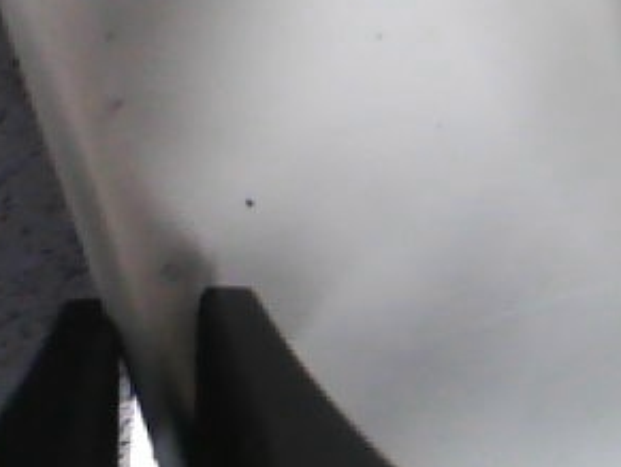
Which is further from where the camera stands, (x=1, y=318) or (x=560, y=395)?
(x=1, y=318)

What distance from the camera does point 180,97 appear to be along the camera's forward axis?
12.5 centimetres

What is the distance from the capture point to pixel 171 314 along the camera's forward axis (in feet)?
0.415

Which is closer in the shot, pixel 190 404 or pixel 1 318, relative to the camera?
pixel 190 404

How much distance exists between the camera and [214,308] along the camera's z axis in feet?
0.367

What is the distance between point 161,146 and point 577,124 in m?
0.054

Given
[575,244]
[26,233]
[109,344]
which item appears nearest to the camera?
[109,344]

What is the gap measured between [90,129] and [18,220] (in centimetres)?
13.8

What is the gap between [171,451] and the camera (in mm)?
122

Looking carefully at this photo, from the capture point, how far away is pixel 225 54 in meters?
0.126

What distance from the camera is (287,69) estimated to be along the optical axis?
0.129 meters

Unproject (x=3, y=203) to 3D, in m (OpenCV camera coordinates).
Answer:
(-0.074, -0.007, 0.251)

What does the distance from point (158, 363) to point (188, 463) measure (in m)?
0.011

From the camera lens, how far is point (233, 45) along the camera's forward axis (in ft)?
0.414

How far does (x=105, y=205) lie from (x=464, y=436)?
0.188 ft

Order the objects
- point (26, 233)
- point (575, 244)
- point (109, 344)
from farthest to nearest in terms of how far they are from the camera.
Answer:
point (26, 233)
point (575, 244)
point (109, 344)

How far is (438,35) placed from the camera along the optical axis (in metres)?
0.133

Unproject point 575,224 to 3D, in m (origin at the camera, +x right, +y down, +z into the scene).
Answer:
(0.034, -0.002, 0.146)

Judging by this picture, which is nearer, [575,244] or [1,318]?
[575,244]

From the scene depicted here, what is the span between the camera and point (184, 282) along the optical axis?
12.7 centimetres

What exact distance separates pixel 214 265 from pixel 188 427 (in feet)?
0.062

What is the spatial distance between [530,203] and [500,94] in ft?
0.050

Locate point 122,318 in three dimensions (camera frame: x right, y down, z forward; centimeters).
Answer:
(-2.2, 1.0, 12.5)
